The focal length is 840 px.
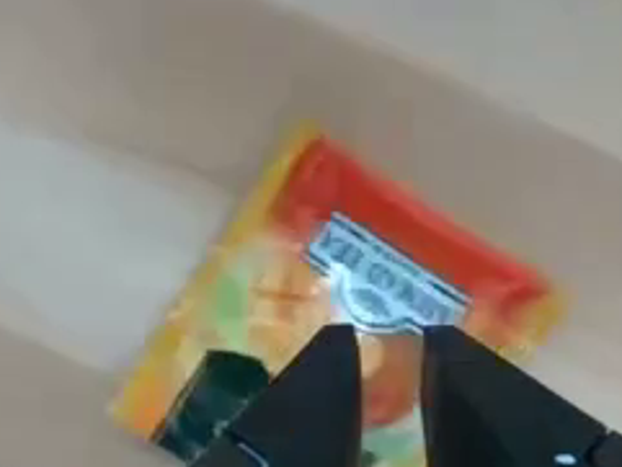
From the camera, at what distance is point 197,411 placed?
0.186 meters

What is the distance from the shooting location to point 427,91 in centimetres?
16.6

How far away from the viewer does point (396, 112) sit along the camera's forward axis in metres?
0.168

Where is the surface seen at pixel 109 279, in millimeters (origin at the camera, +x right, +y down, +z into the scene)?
(-43, 10, 181)

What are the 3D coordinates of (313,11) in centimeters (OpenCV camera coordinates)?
(0.0, -4.3, 16.5)

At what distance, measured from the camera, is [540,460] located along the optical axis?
7.1 cm

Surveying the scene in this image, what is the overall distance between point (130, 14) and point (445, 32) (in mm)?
62

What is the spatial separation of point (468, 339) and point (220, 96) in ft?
0.288

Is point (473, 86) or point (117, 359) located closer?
point (473, 86)

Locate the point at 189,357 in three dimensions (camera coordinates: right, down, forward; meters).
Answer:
(-0.026, 0.027, 0.183)

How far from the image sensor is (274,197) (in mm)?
174

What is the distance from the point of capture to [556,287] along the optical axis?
0.174 meters

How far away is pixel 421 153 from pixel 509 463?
4.04 inches

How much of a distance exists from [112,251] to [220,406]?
0.041m

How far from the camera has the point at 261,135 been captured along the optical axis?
0.171m

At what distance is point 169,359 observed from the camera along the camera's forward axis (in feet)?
0.604

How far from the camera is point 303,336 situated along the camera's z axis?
0.589 ft

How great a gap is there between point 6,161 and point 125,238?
0.029 metres

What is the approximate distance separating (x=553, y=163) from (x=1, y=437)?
0.135 m
